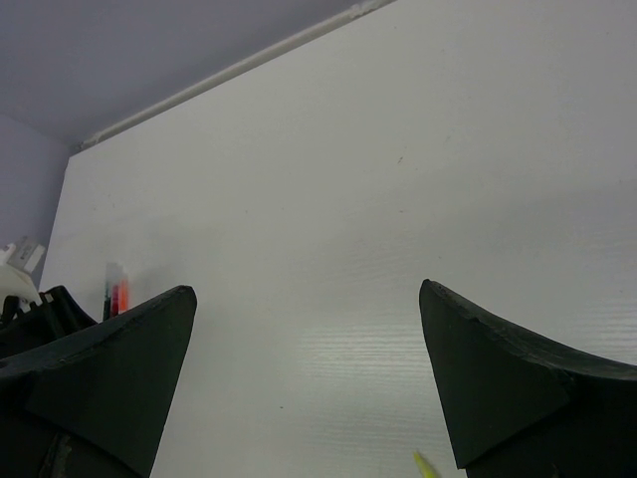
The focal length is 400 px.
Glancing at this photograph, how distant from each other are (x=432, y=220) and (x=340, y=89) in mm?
188

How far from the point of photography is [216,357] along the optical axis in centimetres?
40.6

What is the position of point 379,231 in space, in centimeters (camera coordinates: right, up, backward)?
(5.2, 0.9, -34.7)

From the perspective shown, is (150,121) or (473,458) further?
(150,121)

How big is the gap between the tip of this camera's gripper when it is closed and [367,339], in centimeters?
19.1

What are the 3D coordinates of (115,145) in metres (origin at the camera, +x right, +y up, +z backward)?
(-0.342, 0.160, -0.653)

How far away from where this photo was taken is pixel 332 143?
40.4cm

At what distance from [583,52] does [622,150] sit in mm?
89

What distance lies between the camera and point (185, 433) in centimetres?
39.8

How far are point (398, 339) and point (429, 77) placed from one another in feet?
0.79

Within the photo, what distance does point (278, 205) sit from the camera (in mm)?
420

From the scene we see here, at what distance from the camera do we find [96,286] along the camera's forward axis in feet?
1.84

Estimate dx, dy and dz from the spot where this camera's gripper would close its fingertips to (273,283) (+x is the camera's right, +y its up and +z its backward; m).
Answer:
(-0.042, -0.022, -0.244)

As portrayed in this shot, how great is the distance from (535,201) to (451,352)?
217 millimetres

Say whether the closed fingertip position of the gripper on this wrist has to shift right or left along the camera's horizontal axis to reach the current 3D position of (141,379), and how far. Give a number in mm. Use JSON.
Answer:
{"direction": "left", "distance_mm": 43}

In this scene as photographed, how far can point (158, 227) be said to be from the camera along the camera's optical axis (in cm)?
52.3

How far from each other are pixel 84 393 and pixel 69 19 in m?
0.57

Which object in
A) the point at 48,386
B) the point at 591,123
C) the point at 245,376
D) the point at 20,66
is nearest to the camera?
the point at 48,386

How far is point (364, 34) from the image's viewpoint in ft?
1.39

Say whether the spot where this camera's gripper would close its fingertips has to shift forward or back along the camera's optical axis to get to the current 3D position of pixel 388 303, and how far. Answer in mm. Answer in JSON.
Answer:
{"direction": "forward", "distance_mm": 175}

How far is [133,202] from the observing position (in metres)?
0.57

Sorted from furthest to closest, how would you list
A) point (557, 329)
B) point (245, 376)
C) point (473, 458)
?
point (245, 376) > point (557, 329) > point (473, 458)

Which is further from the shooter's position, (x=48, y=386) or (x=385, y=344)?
(x=385, y=344)

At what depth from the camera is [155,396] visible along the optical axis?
0.376 feet

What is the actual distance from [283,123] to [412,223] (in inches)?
8.19

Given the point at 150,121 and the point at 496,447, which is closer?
the point at 496,447

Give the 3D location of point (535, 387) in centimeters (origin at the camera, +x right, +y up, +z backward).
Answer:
(3.9, -2.6, -7.0)
